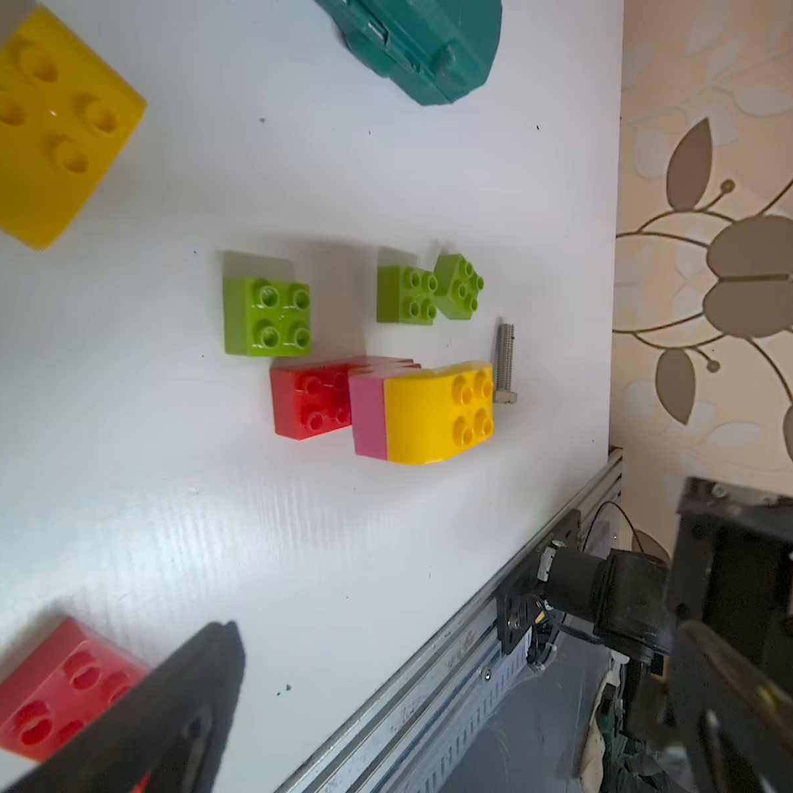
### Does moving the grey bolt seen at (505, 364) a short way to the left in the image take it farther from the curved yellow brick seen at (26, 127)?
No.

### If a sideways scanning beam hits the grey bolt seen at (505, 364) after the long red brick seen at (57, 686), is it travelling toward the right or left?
Right.

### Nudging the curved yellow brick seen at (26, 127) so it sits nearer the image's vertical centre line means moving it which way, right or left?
Right.

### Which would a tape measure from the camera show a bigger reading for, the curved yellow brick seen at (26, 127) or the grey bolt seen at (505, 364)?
The grey bolt.

